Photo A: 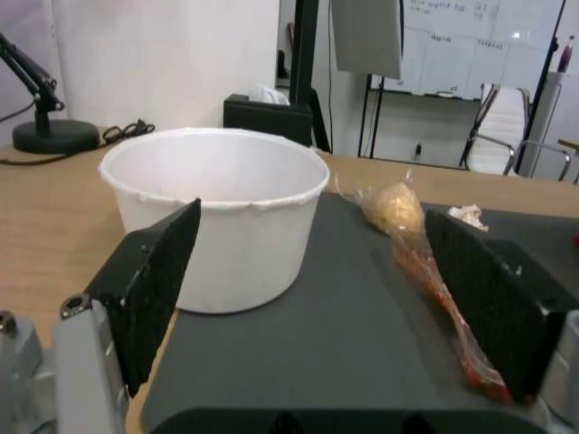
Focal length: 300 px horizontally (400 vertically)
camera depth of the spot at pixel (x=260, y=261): 0.3 meters
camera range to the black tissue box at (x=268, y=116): 0.7 meters
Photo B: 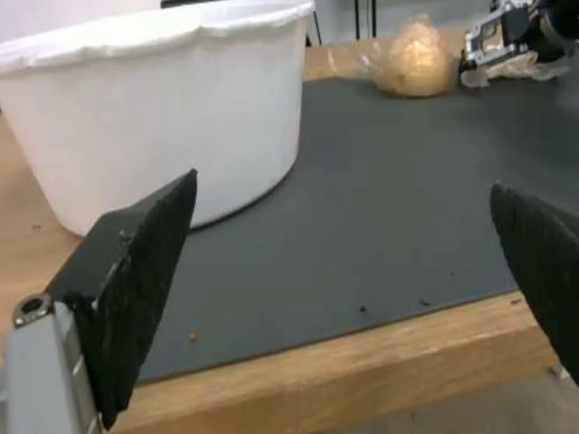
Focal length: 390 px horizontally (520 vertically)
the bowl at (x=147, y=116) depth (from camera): 0.2 meters
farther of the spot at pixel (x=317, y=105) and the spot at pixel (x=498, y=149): the spot at pixel (x=317, y=105)
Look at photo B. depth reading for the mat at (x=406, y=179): 0.3 meters
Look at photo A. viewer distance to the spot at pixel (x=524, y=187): 0.8 meters
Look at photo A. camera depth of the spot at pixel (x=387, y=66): 1.7 meters
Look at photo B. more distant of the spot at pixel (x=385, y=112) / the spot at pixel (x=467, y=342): the spot at pixel (x=385, y=112)
